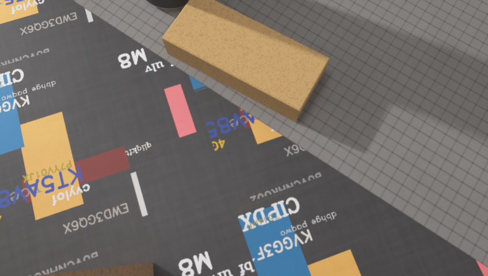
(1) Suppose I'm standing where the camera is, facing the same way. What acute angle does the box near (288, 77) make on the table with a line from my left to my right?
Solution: ~30°
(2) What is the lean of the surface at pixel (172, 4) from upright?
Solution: ~0°
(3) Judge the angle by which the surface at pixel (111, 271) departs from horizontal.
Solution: ~90°
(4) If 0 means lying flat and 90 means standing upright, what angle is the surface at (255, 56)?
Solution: ~0°
